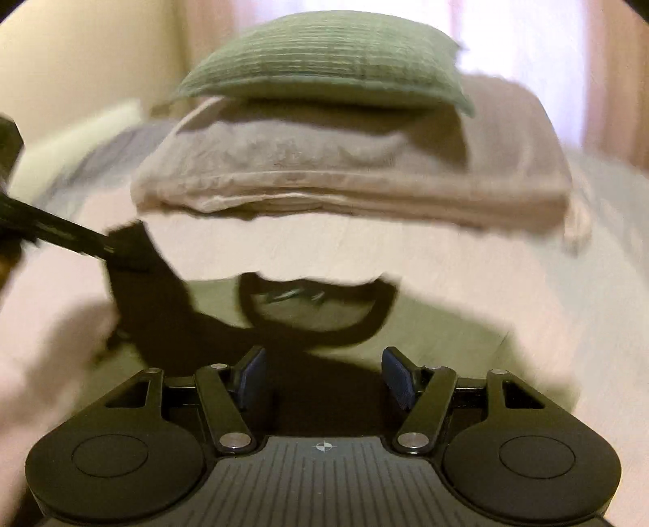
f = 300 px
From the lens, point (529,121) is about 292 mm away.
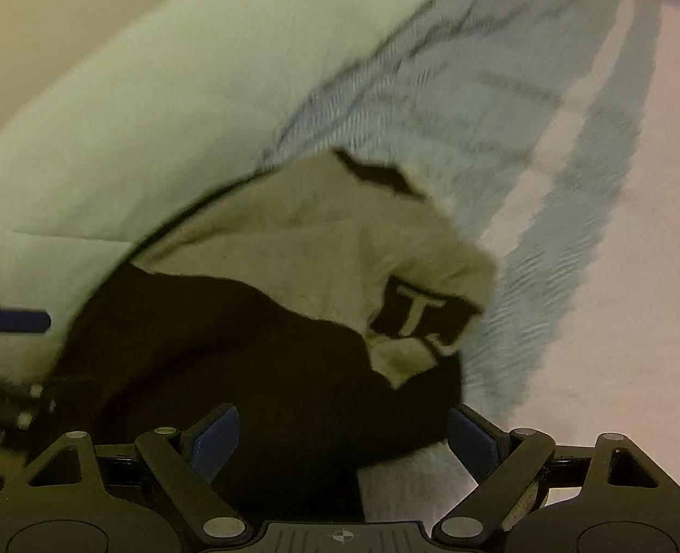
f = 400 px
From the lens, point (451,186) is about 357 mm away.
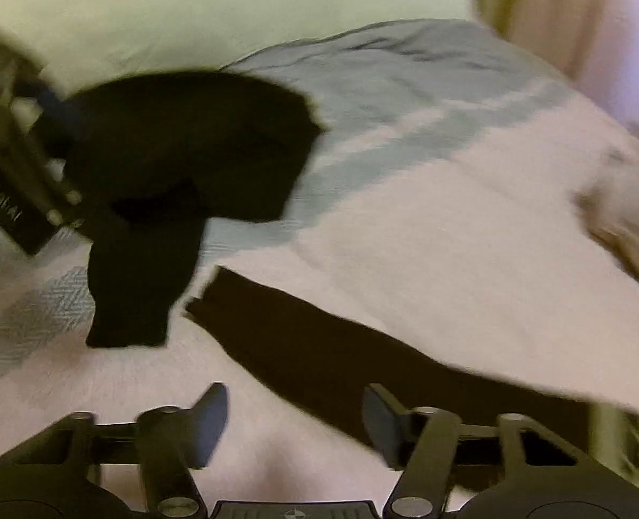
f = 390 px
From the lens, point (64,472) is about 54 mm away.
